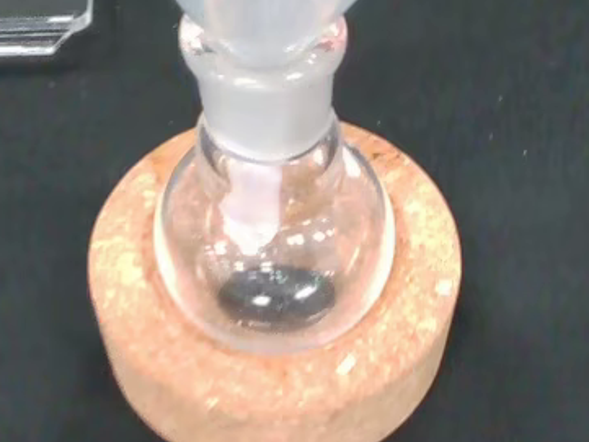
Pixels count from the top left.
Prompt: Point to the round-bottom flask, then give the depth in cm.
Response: (274, 235), 19 cm

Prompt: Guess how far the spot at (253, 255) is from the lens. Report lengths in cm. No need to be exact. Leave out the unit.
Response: 19

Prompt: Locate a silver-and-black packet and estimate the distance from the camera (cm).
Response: no silver-and-black packet visible

